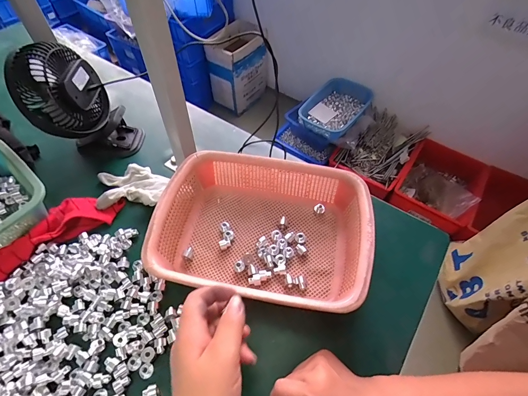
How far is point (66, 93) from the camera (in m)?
0.476
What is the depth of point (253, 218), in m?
0.406
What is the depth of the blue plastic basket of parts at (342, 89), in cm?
140.7
